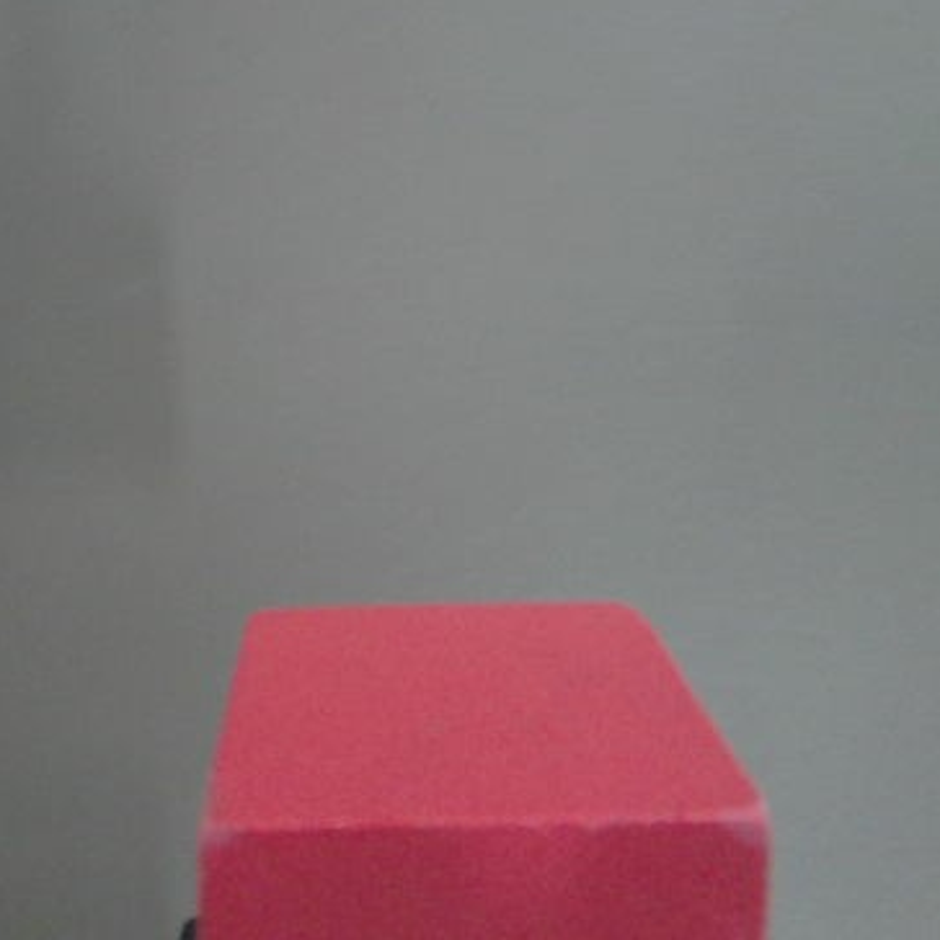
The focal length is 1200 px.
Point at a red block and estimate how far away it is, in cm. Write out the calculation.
Location: (440, 770)
Endpoints: (215, 772), (742, 772)
Size in pixels = 742 - 215 = 527 px
True size: about 5.0 cm
Distance = focal length * true size / size in pixels = 1200 * 5.0 / 527 = 11.4 cm
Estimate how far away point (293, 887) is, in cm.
10.6
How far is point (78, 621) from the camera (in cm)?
26.8
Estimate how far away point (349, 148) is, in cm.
27.0
